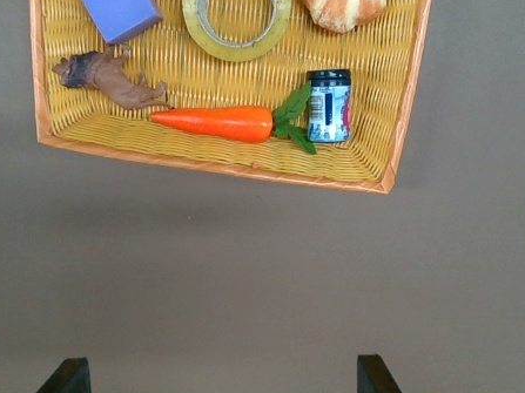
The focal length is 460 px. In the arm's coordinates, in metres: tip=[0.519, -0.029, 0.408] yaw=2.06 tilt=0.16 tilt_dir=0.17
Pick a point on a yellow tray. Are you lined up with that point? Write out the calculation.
Yellow tray: at (217, 165)
Going straight down, the gripper lands at: (258, 166)
Offset right in the image ≈ -0.044 m
Offset up in the image ≈ 0.002 m
Image right, in the arm's axes = (cos(yaw), sin(yaw)) = (cos(2.06), sin(2.06)) = (-0.470, 0.883)
Image up, in the arm's axes = (-sin(yaw), cos(yaw)) = (-0.883, -0.470)
Move = offset right · image right + offset up · image up = -0.044 · (-0.470, 0.883) + 0.002 · (-0.883, -0.470) = (0.019, -0.040) m
New position = tip + move = (0.519, -0.029) + (0.019, -0.040) = (0.538, -0.069) m
Length of the move = √(0.019² + (-0.040)²) = 0.044 m
Lined up (within 0.02 m)? 0.044 ≥ 0.02, so no
